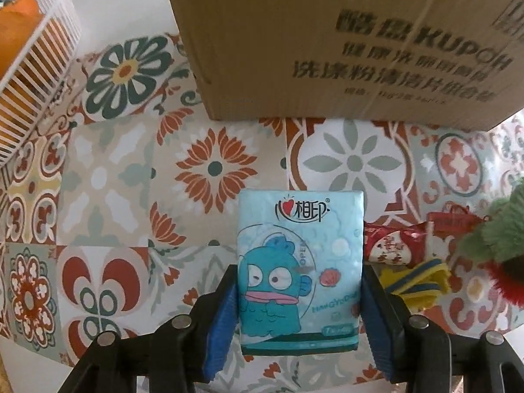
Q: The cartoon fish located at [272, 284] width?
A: 0.029 meters
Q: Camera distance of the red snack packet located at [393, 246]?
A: 0.150 meters
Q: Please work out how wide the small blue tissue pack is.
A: 0.049 meters
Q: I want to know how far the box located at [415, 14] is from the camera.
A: 0.082 meters
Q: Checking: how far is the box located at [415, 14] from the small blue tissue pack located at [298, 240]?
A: 0.106 meters
